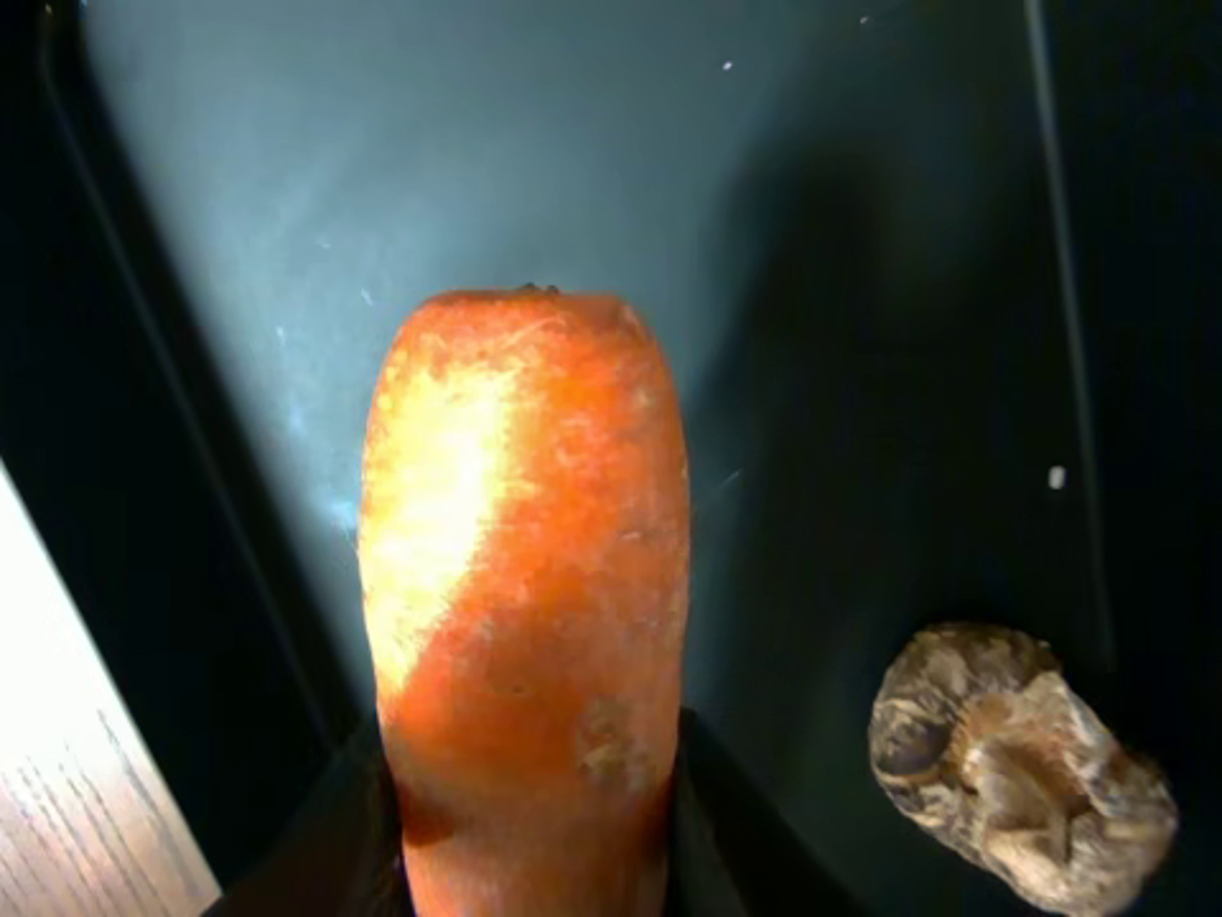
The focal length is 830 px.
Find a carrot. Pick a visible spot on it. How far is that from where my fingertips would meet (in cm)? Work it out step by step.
Where the fingertips would meet: pixel (532, 753), depth ≈ 9.5 cm
Carrot: pixel (533, 587), depth ≈ 6.6 cm
Forward = object depth - fingertip depth = 6.6 - 9.5 = -2.9 cm
Right of the fingertips ≈ 0.0 cm
Down from the fingertips ≈ -2.4 cm
Straight-line distance = √(forward² + right² + down²) = √((-2.9)² + 0.0² + (-2.4)²) = 3.8 cm
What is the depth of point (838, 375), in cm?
15.3
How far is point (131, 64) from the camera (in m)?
0.146
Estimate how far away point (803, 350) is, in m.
0.152
